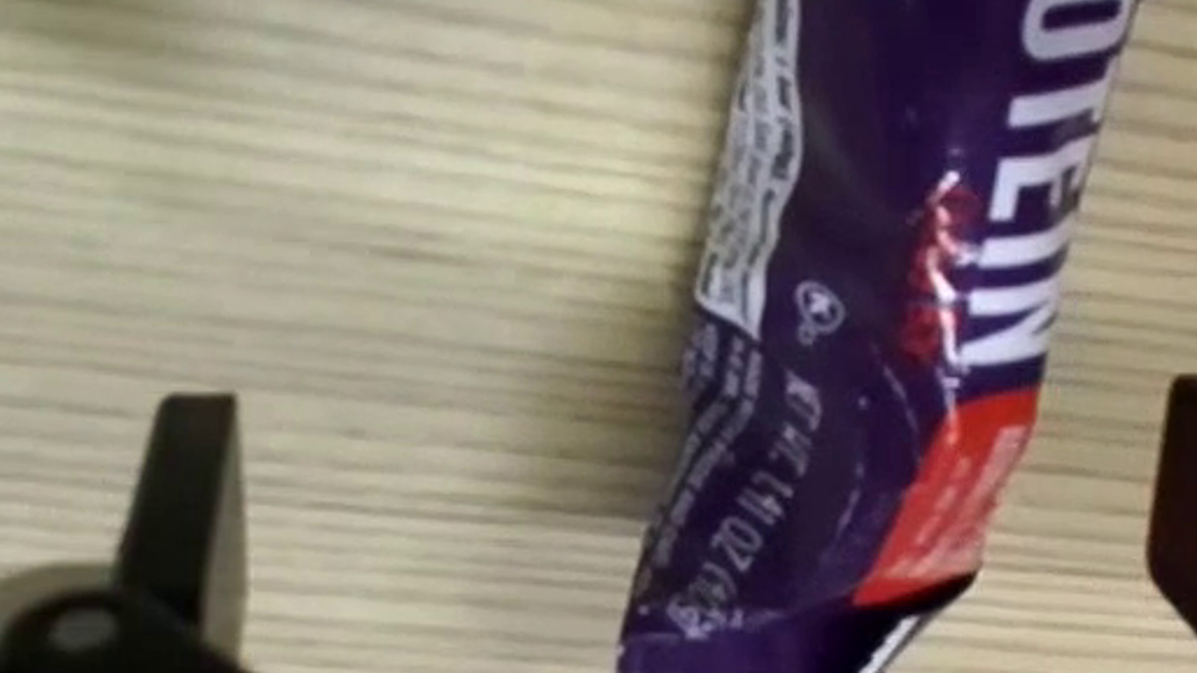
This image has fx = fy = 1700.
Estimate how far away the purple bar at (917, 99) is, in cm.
16.1
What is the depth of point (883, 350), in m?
0.170
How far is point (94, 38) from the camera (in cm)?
17.1
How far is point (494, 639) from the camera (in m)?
0.227
